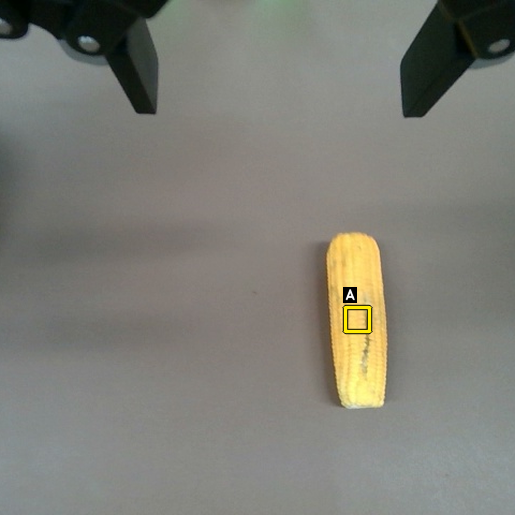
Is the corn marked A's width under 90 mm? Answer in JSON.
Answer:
{"answer": true}
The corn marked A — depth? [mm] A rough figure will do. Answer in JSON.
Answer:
{"answer_mm": 350}
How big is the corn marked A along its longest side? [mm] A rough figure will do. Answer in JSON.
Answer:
{"answer_mm": 152}
